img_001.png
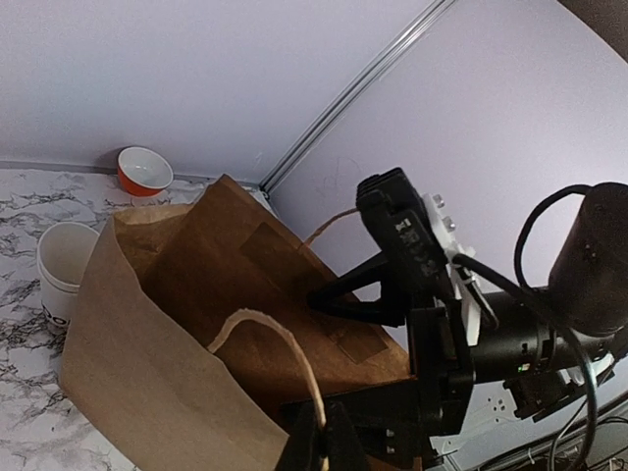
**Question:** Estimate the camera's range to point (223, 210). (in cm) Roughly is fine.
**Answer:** 26 cm

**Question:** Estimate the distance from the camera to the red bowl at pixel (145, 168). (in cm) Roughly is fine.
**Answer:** 60 cm

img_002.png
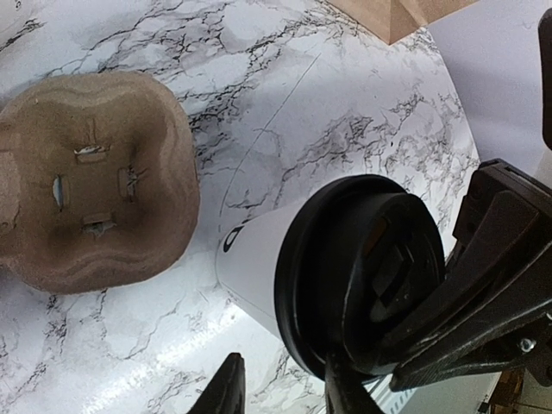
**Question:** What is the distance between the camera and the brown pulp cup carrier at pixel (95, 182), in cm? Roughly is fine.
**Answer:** 15 cm

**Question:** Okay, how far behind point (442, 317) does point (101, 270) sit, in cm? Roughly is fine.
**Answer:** 4 cm

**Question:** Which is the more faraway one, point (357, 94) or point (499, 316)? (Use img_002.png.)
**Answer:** point (357, 94)

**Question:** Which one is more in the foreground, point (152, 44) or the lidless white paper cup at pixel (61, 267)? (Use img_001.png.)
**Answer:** the lidless white paper cup at pixel (61, 267)

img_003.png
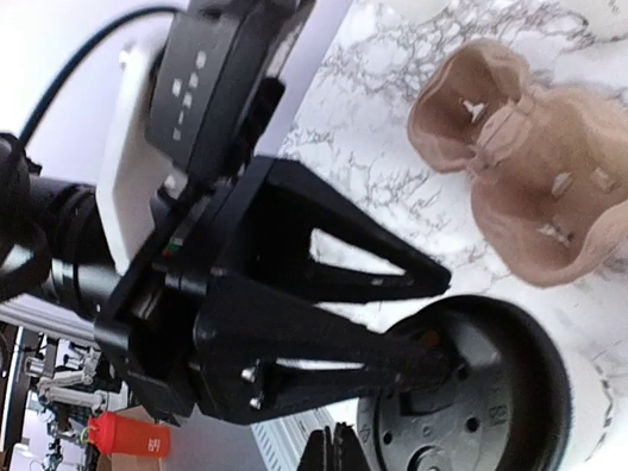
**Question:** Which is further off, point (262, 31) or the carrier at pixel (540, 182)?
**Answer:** the carrier at pixel (540, 182)

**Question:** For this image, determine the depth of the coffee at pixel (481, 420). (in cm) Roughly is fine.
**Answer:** 11 cm

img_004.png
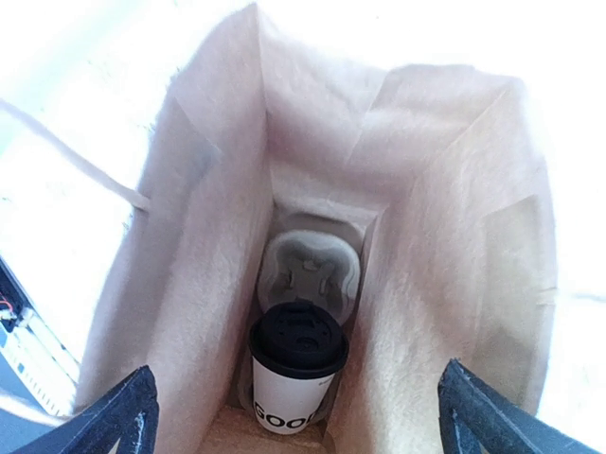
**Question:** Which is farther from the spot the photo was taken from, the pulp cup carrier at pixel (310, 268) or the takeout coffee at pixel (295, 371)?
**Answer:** the pulp cup carrier

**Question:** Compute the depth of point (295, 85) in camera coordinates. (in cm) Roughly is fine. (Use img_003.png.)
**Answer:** 69 cm

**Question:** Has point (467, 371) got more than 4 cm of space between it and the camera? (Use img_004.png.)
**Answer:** yes

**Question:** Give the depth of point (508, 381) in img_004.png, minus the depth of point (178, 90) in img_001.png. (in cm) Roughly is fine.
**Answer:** -45 cm

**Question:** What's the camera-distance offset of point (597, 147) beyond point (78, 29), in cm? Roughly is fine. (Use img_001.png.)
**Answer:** 19 cm

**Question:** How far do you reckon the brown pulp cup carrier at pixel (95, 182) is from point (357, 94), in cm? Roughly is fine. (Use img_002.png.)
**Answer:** 25 cm

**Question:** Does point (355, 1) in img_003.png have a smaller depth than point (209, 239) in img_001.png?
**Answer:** no

